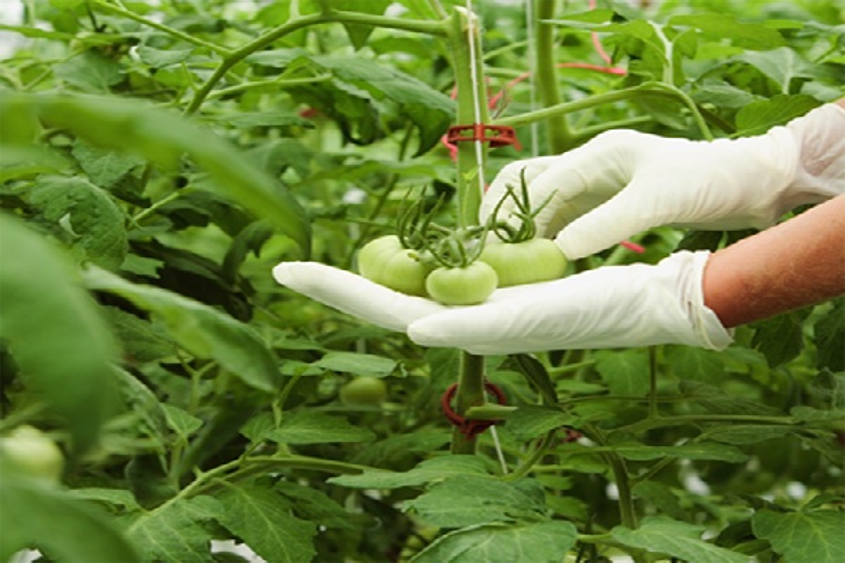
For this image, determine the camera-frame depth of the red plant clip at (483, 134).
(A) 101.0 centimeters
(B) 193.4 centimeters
A
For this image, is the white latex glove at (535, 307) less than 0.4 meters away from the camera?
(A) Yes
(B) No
B
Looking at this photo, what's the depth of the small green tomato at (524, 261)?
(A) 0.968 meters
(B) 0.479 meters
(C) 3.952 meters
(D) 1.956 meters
A
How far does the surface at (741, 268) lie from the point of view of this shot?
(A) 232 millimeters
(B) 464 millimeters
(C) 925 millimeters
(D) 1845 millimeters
C
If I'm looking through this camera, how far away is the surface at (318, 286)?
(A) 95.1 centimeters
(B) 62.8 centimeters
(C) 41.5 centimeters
A
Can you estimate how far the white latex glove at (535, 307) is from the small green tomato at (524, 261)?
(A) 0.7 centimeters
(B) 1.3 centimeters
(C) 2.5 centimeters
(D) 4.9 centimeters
D
